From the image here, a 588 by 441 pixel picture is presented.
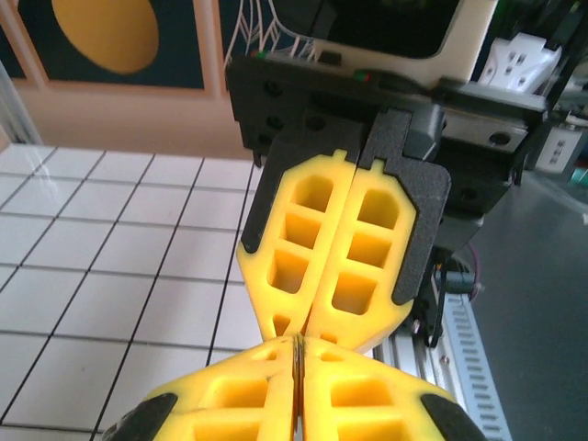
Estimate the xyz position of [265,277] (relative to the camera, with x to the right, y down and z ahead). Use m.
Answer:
(-0.007, 0.015, 0.101)

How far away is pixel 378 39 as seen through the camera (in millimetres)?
105

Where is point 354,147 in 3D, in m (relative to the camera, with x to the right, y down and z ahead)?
(0.018, -0.022, 0.108)

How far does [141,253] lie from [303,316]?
503mm

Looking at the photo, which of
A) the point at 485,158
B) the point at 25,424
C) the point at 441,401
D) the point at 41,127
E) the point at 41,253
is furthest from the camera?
the point at 41,127

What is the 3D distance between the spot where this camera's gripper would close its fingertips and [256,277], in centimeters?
2.3

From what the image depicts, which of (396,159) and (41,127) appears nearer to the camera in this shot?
(396,159)

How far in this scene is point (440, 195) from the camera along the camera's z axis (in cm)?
10.1

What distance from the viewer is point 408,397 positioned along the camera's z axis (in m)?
0.063

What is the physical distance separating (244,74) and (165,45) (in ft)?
2.066

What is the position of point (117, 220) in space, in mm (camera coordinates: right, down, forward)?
(-286, -3, 590)

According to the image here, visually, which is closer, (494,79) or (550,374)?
(494,79)

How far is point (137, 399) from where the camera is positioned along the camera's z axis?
39.7cm

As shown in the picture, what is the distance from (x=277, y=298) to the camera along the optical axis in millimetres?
100

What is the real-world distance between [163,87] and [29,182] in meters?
0.297

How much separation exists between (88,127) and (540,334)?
0.882m

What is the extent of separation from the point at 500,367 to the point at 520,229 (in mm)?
274

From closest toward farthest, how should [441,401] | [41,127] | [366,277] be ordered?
[441,401] → [366,277] → [41,127]

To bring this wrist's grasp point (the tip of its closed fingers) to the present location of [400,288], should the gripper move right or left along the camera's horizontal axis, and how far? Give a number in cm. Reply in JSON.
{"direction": "right", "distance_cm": 2.7}

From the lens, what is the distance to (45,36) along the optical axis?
651mm

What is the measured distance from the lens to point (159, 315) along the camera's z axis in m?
0.472

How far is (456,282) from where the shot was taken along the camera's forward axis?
0.520 meters

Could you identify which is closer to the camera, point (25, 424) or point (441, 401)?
point (441, 401)

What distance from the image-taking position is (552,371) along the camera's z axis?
0.437m

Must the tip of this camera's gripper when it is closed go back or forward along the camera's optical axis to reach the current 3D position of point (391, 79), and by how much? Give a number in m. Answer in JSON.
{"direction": "forward", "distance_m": 0.024}

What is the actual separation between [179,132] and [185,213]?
0.234m

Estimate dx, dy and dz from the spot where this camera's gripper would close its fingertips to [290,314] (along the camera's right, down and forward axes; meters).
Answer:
(-0.002, -0.009, 0.005)
